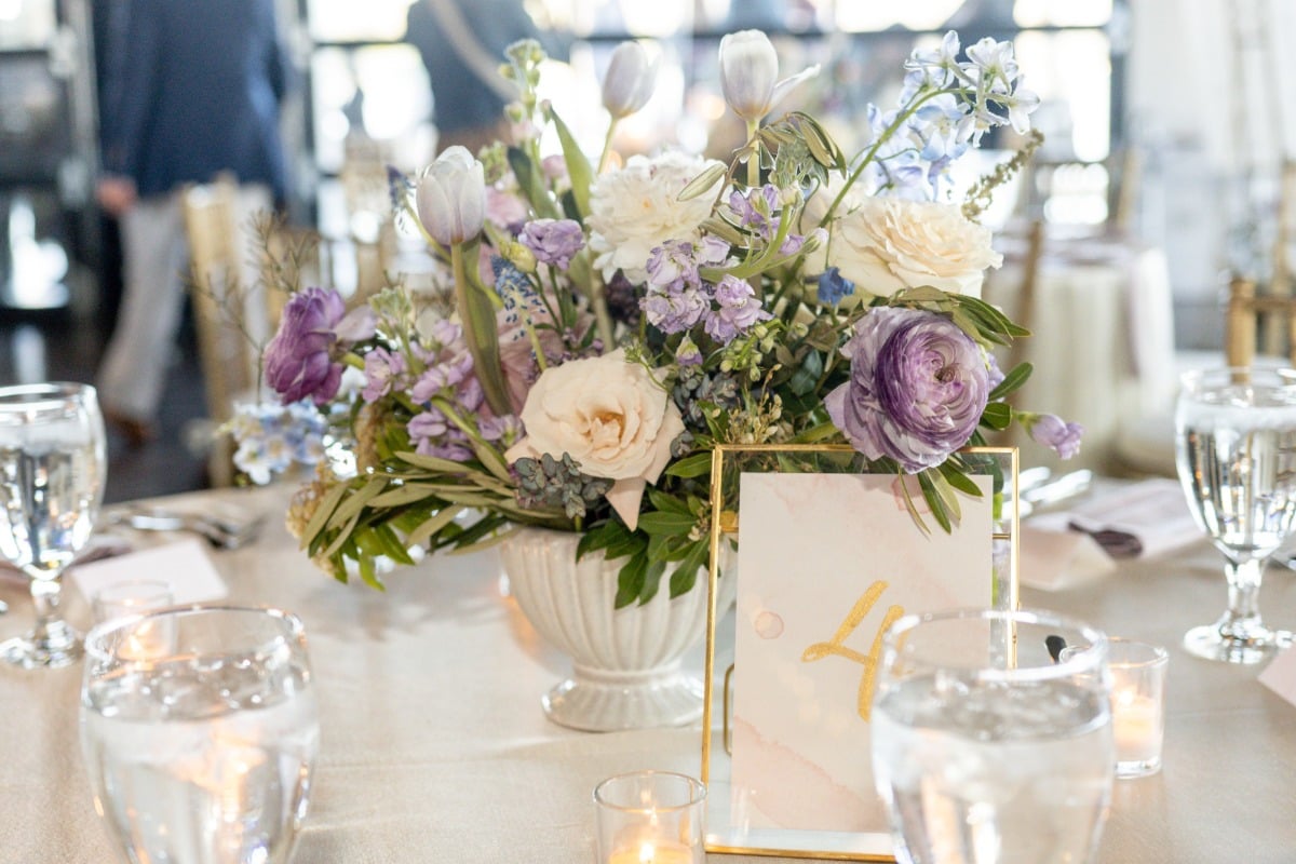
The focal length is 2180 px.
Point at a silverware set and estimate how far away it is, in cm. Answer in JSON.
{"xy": [189, 524], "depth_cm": 165.4}
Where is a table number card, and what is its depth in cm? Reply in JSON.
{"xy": [831, 634], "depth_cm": 113.0}
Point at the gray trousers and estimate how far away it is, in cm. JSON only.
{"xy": [156, 300], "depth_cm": 479.5}
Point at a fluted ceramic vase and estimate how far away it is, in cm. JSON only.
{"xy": [609, 636], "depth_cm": 123.0}
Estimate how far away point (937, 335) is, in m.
1.08
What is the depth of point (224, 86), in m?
4.73
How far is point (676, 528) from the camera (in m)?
1.18
